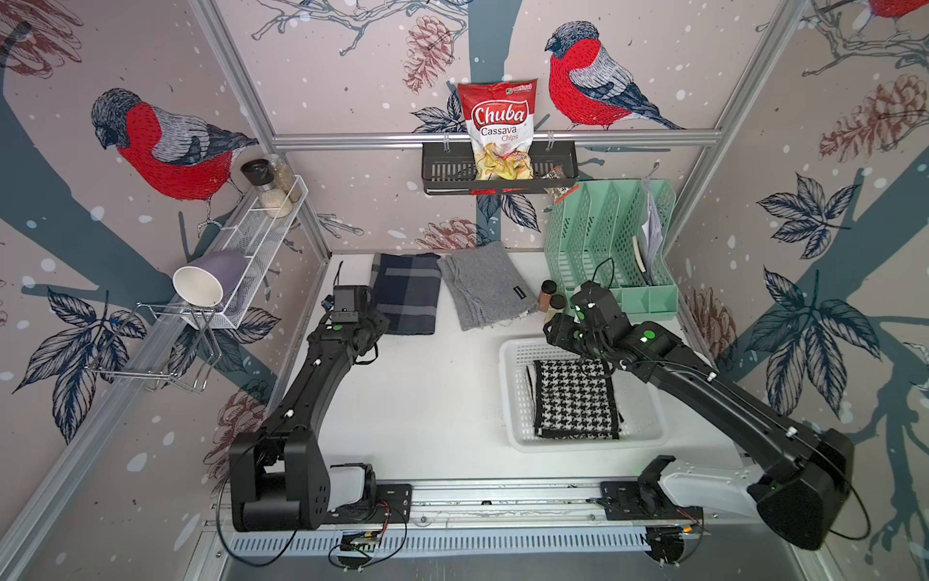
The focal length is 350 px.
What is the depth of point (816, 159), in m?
0.691
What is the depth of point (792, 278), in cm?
75.4
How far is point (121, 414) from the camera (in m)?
0.527
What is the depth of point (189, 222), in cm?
71.8
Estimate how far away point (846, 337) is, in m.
0.651
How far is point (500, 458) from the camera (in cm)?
81.2
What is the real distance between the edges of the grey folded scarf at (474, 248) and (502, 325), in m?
0.299
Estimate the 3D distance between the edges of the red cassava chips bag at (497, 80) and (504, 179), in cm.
22.0
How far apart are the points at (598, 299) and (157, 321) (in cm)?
76.3
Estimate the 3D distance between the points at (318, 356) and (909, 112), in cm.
99.9
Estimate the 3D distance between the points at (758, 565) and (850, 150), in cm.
80.2
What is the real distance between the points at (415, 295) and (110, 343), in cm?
67.1
